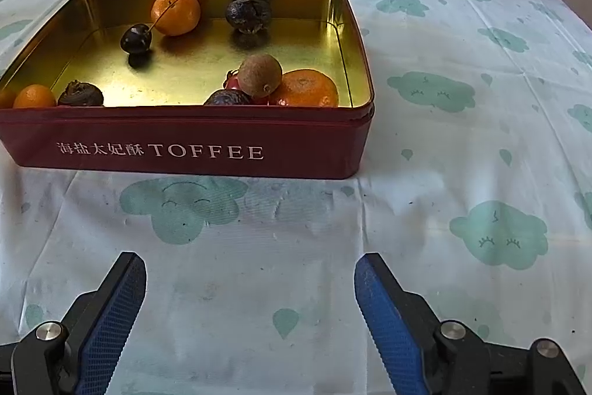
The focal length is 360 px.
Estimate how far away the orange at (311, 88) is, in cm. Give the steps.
Actual span ≈ 3.4 cm
Edge pixels: (277, 88), (336, 88)
Span in pixels = 336 − 277 = 59 px
Depth = focal length × actual span ÷ span in pixels = 360 × 3.4 ÷ 59 = 20.7 cm
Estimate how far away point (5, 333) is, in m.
0.141
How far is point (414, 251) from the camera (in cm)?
16.5
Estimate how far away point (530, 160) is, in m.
0.197
